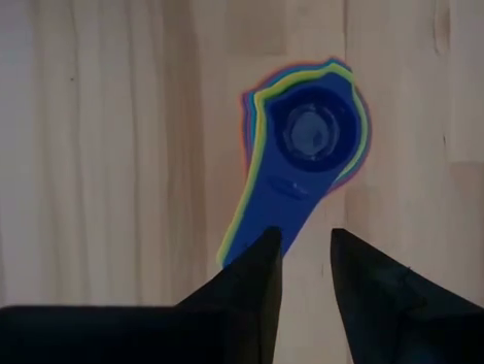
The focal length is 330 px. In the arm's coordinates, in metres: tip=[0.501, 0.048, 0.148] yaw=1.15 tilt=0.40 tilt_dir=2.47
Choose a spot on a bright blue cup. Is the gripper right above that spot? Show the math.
Bright blue cup: pixel (311, 132)
Spot straight below the gripper: (275, 221)
Gap right in the image ≈ 0.015 m
Gap up in the image ≈ 0.056 m
Image right, in the arm's axes = (cos(yaw), sin(yaw)) = (cos(1.15), sin(1.15)) = (0.408, 0.913)
Image up, in the arm's axes = (-sin(yaw), cos(yaw)) = (-0.913, 0.408)
Move = gap right * image right + gap up * image up = 0.015 * (0.408, 0.913) + 0.056 * (-0.913, 0.408) = (-0.045, 0.037) m
New position = tip + move = (0.501, 0.048) + (-0.045, 0.037) = (0.456, 0.085) m
Distance to move = sqrt((-0.045)^2 + 0.037^2) = 0.058 m
Lined up (within 0.02 m)? 0.058 >= 0.02, so no
